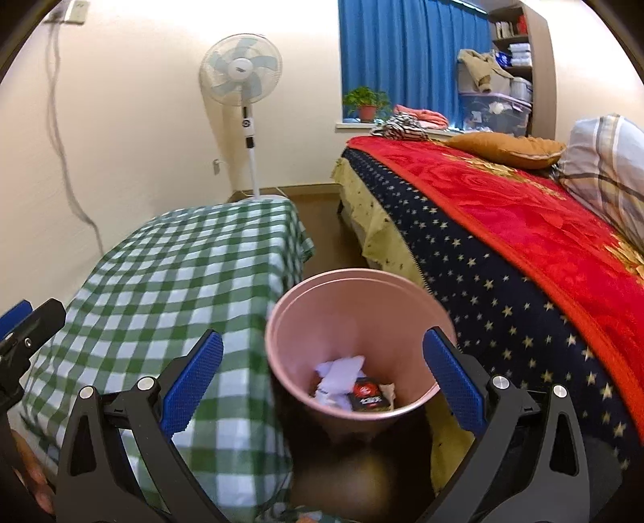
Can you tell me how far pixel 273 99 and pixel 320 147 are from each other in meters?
0.464

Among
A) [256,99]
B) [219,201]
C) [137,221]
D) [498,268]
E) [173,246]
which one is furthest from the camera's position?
[219,201]

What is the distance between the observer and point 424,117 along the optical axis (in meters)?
1.463

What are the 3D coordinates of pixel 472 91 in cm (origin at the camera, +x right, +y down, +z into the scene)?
(139.0, -159.5, 153.2)

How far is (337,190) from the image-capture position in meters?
1.738

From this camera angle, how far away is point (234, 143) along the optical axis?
1.454 meters

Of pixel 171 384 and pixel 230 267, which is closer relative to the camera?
pixel 171 384

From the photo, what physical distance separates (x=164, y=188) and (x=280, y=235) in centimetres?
61.7

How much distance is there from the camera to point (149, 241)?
0.521m

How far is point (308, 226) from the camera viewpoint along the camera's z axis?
4.421 ft

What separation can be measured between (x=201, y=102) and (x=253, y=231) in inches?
41.14

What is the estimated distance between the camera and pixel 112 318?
30.3cm

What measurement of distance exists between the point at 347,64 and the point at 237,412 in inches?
95.55

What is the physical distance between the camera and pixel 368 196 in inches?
27.48

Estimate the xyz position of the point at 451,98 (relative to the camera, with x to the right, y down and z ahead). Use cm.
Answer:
(128.7, -164.3, 178.5)

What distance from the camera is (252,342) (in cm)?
27.3

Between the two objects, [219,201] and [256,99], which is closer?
[256,99]

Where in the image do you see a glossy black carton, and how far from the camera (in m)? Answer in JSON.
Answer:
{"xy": [368, 396], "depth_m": 0.375}
